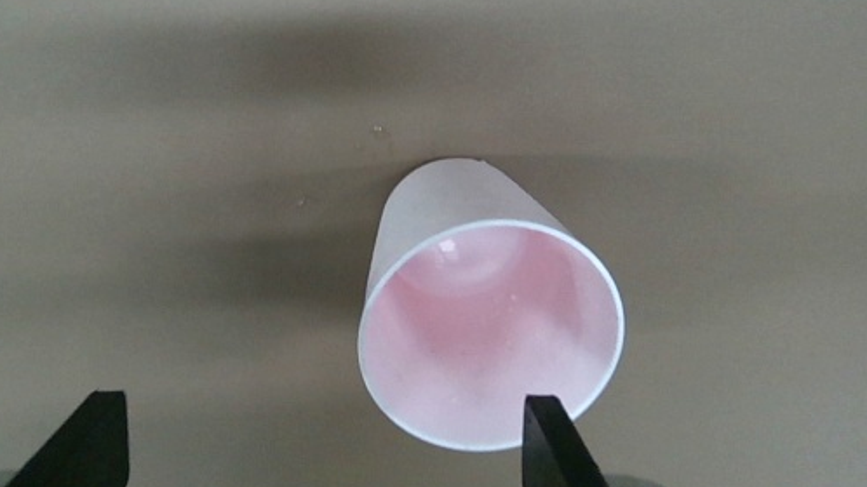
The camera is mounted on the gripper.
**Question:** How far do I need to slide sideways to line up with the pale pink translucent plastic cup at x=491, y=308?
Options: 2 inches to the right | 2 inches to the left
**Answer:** 2 inches to the right

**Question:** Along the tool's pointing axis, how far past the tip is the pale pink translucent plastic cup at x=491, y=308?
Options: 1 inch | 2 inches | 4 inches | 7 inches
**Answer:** 4 inches

